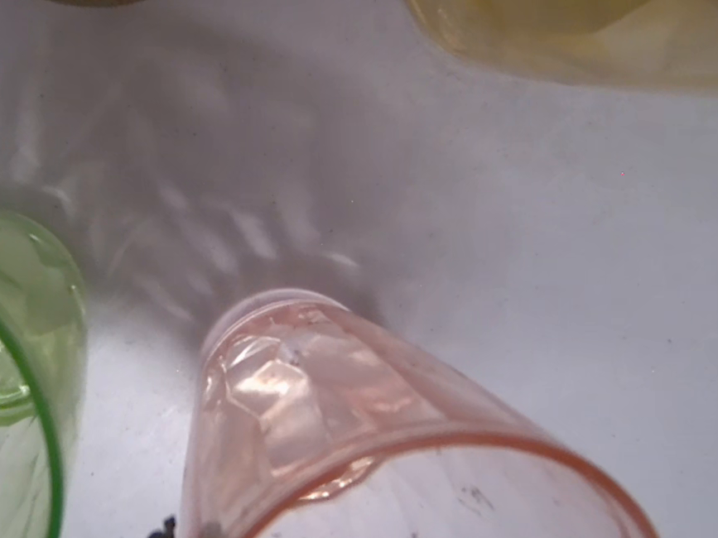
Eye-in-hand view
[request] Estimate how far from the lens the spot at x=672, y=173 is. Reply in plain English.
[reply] Maybe 0.177 m.
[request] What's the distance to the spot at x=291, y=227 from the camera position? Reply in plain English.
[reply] About 0.152 m.
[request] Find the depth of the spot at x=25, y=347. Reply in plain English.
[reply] Its depth is about 0.068 m.
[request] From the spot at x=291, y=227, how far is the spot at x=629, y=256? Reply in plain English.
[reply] Looks like 0.091 m.
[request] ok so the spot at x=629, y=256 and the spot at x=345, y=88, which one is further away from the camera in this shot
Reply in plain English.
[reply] The spot at x=629, y=256 is the more distant one.
